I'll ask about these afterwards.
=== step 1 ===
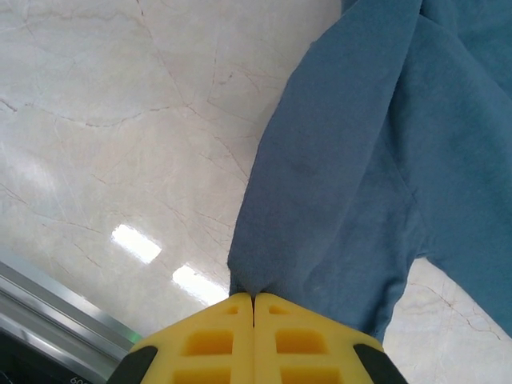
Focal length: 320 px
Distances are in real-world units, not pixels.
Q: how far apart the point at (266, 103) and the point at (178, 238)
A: 0.107 meters.
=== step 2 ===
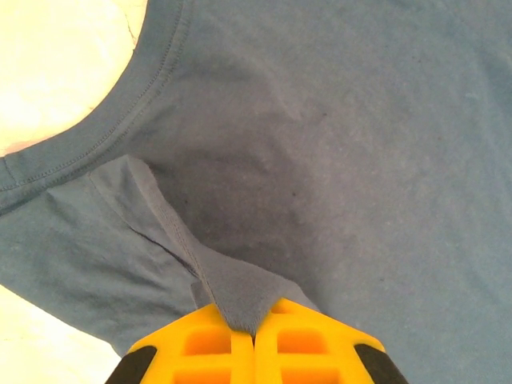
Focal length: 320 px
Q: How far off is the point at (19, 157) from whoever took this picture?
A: 0.192 meters.
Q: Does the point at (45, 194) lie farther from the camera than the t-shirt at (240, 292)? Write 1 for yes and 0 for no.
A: 1
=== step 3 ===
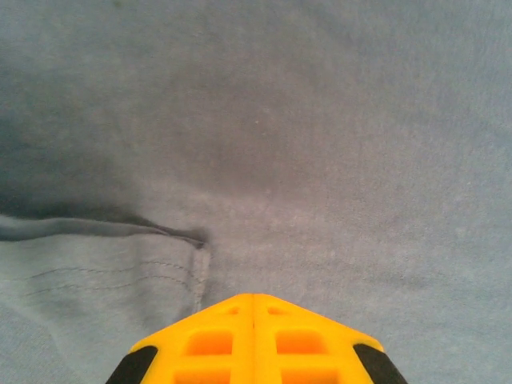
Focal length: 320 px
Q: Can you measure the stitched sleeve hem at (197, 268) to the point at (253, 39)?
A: 0.091 meters.
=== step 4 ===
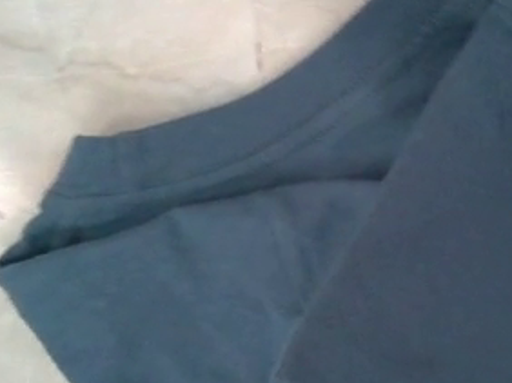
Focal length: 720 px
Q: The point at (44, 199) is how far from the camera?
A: 0.244 meters.
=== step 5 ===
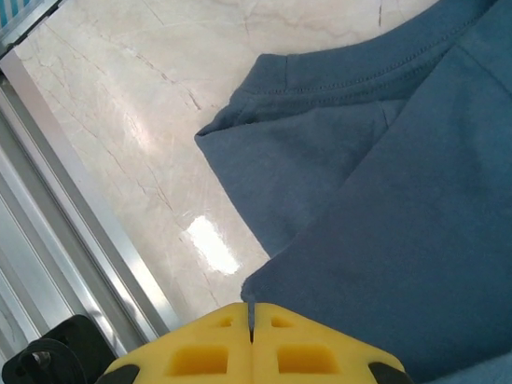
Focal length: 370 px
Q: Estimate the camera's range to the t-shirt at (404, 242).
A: 0.184 meters.
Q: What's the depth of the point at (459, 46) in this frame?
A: 0.173 meters.
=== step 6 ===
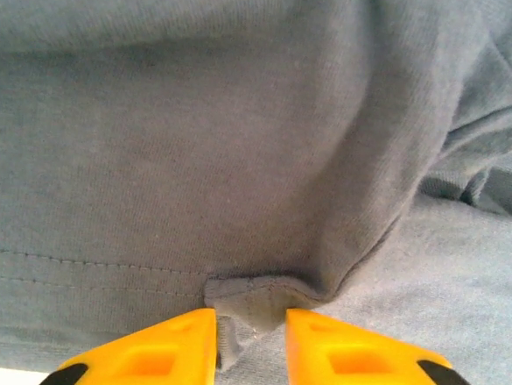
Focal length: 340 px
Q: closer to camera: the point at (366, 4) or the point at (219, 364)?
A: The point at (366, 4).
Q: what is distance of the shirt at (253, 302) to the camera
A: 0.088 meters.
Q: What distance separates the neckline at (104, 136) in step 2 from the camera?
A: 0.201 meters.
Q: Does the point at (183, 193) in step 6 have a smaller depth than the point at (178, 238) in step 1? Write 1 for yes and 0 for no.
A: 1
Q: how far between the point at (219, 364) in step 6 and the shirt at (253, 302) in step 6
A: 0.027 meters.
